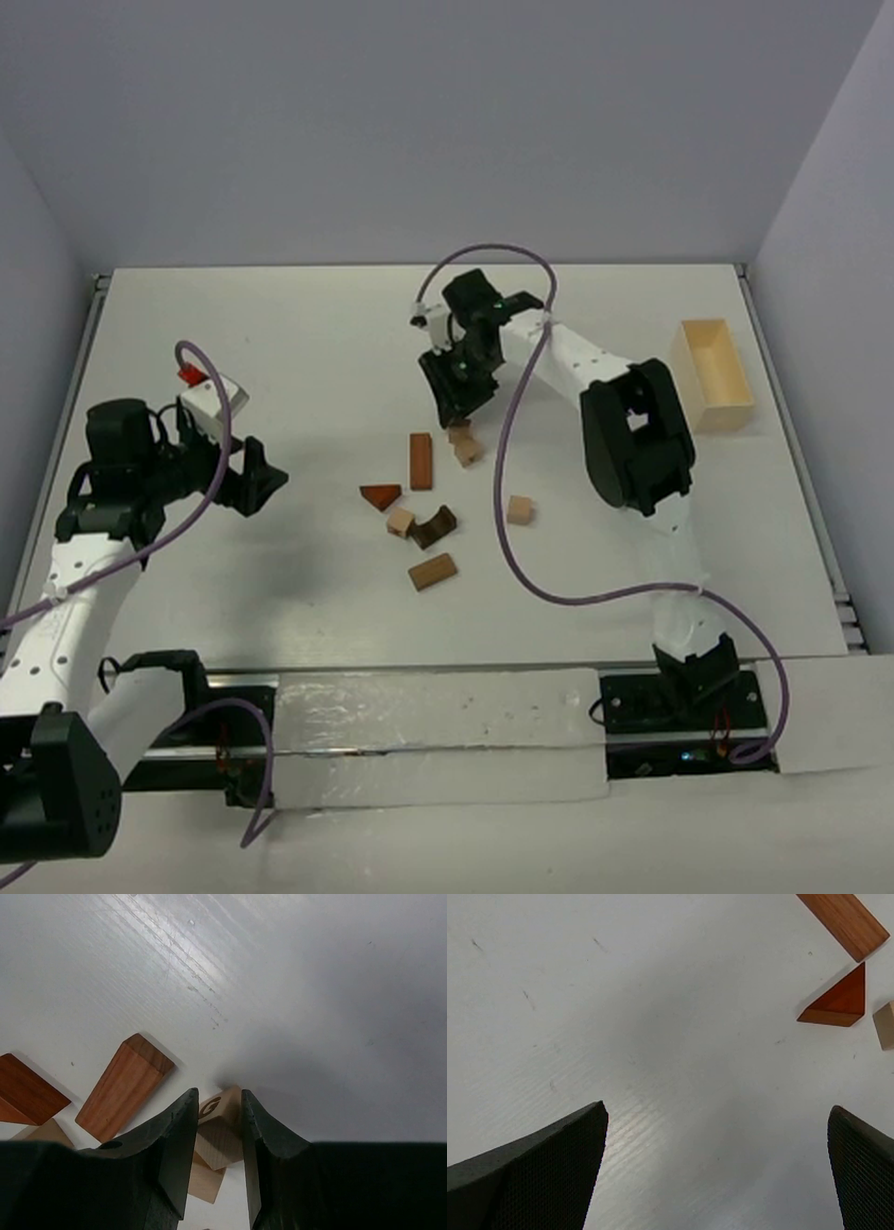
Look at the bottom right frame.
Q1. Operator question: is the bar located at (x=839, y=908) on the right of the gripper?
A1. yep

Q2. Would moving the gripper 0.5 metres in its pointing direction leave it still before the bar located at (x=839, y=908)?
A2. nope

